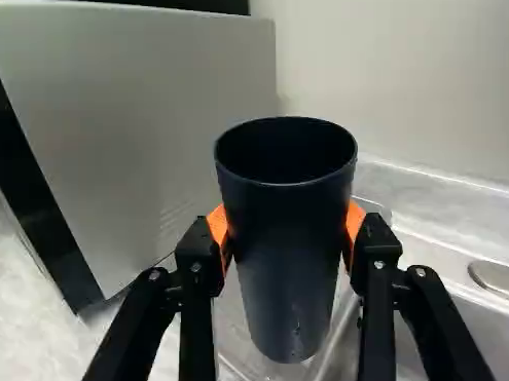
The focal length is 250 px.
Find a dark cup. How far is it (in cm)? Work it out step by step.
Pixel: (286, 169)
Edge pixels: (285, 117), (285, 362)
Size in pixels = 362 - 117 = 245 px
Physical size ≈ 15.1 cm
Depth = focal length × physical size / size in pixels = 250 × 15.1 / 245 = 15.4 cm
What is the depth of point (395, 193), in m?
0.44
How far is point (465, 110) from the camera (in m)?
0.36
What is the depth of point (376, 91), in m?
0.42
